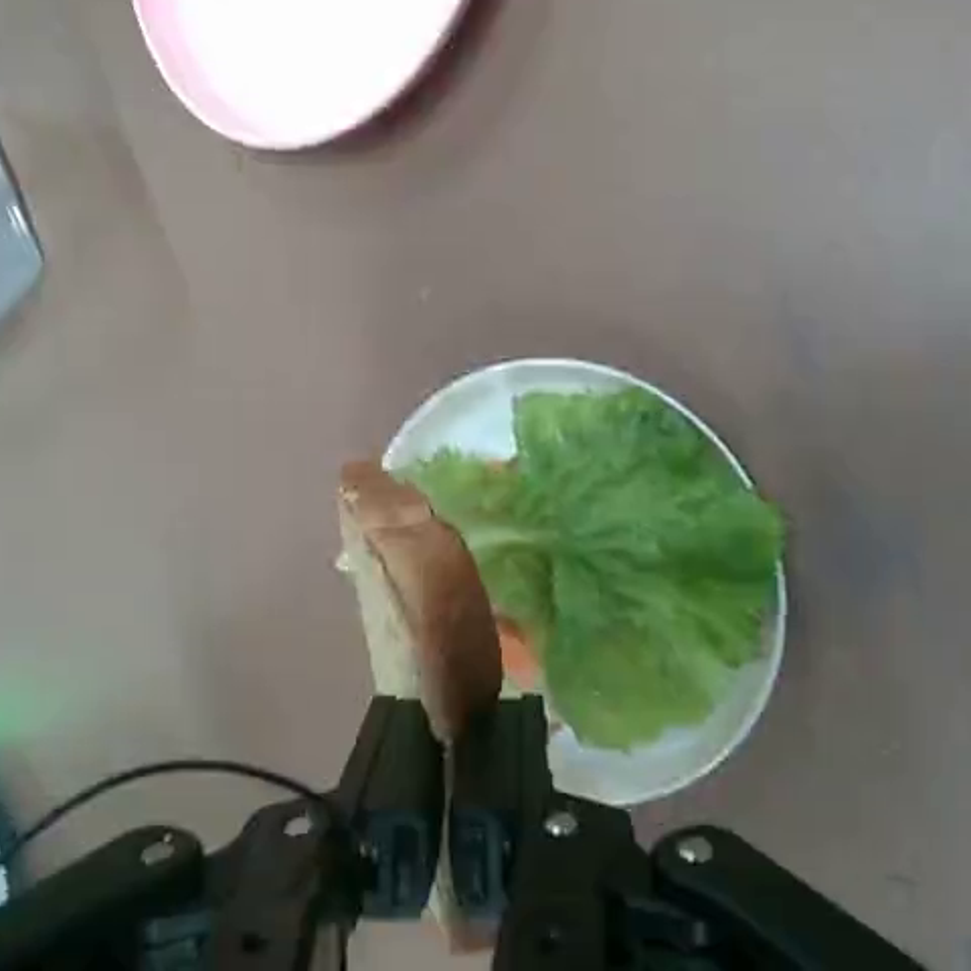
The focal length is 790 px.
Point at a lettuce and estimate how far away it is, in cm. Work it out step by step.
Location: (620, 541)
Endpoints: (523, 397), (721, 693)
Apparent size = √((721 - 523)² + (693 - 397)²) = 356 px
True size ≈ 13.0 cm
Depth = focal length · true size / apparent size = 790 · 13.0 / 356 = 28.8 cm
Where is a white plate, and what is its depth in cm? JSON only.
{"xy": [464, 415], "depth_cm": 32.9}
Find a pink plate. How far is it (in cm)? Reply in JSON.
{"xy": [274, 71], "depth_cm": 35.4}
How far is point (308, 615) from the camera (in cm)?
40.7
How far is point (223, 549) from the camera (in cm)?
42.9
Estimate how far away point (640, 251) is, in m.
0.30
